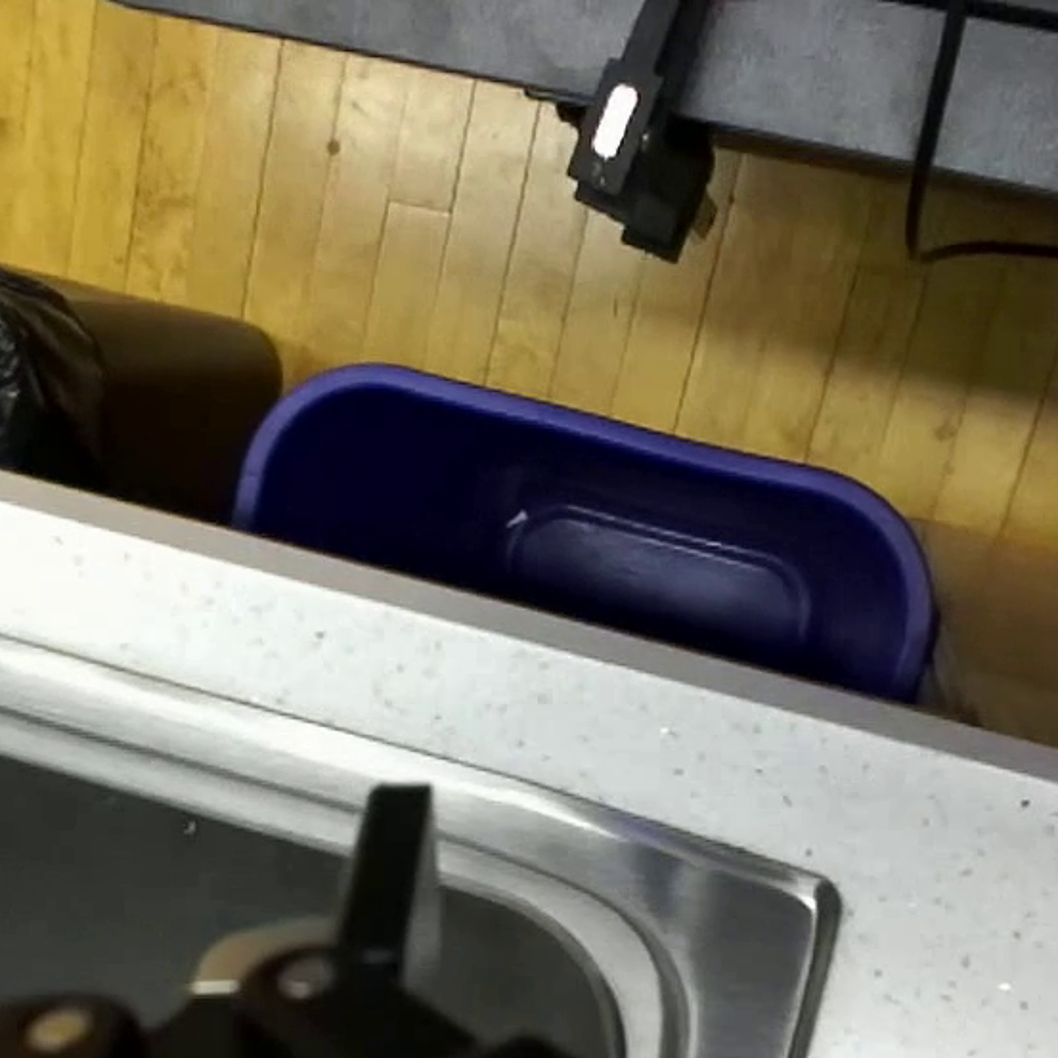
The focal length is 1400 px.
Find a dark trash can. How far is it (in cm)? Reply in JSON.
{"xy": [685, 542], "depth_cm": 111.9}
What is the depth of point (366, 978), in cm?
11.2
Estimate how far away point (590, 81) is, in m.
0.42
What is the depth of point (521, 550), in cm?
113.5
